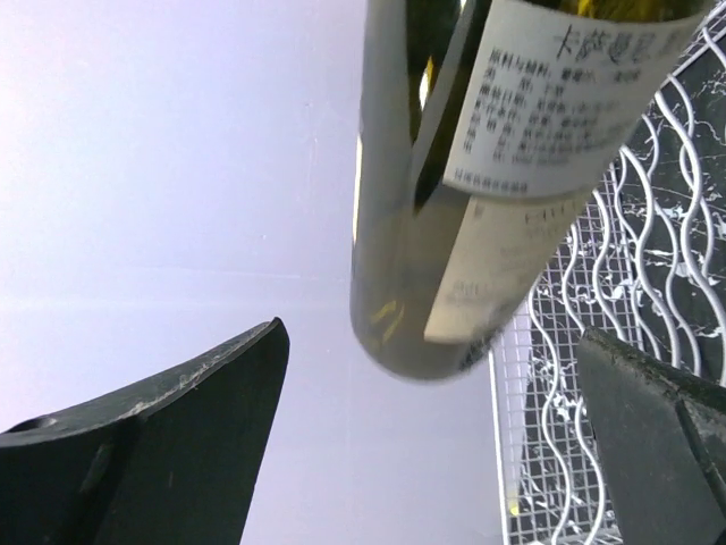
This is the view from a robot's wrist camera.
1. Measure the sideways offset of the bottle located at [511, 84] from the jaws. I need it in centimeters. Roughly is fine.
2 centimeters to the right
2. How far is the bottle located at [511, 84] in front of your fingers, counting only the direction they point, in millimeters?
About 13 millimeters
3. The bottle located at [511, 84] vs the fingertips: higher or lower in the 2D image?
Higher
